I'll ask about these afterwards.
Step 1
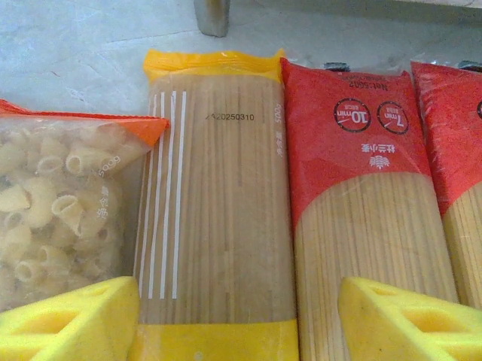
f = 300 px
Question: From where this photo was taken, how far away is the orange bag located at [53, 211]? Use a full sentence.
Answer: The camera is 12.2 centimeters from the orange bag located at [53, 211].

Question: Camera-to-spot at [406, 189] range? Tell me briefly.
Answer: Roughly 15.4 centimeters from the viewpoint.

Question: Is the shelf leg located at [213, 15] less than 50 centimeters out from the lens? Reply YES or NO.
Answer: YES

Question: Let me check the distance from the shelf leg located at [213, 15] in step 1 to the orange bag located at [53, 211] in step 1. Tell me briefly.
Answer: Roughly 15.1 centimeters in a straight line.

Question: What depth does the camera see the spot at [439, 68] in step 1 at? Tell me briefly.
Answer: 18.4 centimeters.

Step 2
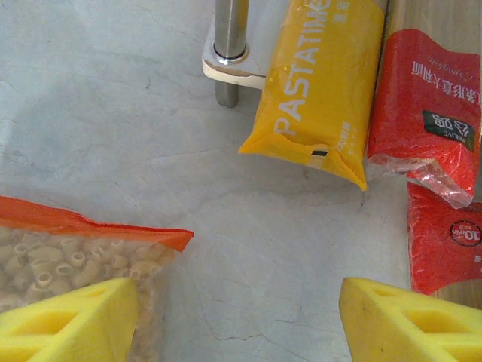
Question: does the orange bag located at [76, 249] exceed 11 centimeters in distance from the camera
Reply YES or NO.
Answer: YES

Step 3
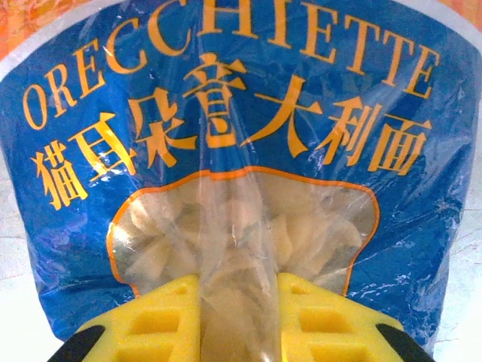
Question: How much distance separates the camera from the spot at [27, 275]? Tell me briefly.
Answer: Around 13.1 centimeters.

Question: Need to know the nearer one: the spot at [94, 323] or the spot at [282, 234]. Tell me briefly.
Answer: The spot at [94, 323] is the nearer one.

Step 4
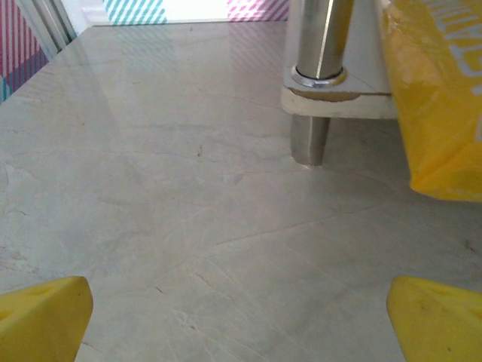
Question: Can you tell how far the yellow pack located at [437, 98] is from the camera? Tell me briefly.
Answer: That's 10.8 centimeters.

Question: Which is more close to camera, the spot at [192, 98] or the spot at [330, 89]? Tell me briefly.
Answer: The spot at [330, 89].

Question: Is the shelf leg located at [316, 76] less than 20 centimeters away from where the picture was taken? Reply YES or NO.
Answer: YES

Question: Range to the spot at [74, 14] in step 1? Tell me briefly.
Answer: The spot at [74, 14] in step 1 sits about 20.6 centimeters away.

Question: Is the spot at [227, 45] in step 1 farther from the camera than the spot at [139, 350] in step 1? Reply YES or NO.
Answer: YES

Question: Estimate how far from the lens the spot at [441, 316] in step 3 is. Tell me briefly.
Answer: That's 13.1 centimeters.

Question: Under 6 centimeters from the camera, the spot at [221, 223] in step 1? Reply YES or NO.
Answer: NO

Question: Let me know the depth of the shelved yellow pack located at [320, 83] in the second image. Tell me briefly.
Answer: I'd say 19.1 centimeters.

